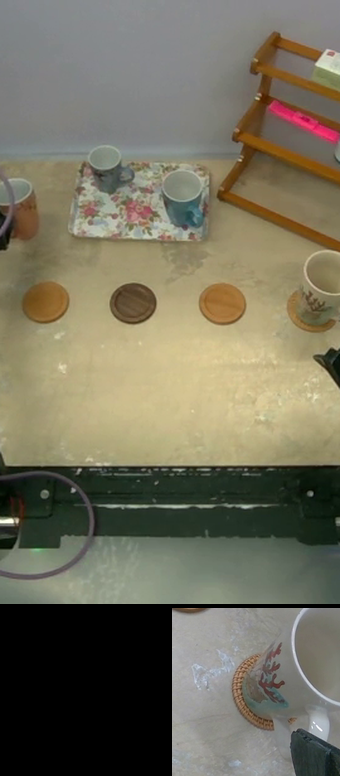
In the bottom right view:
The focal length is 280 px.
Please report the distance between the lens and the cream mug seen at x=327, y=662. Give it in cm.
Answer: The camera is 30.9 cm from the cream mug seen at x=327, y=662.
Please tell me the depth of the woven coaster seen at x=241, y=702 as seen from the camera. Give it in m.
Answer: It's roughly 0.347 m from the lens.
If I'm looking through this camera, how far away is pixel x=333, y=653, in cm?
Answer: Its depth is about 29.8 cm.
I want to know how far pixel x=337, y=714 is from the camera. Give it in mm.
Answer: That's 402 mm.
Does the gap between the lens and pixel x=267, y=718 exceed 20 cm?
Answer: Yep.
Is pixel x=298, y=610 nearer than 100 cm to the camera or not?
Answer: Yep.
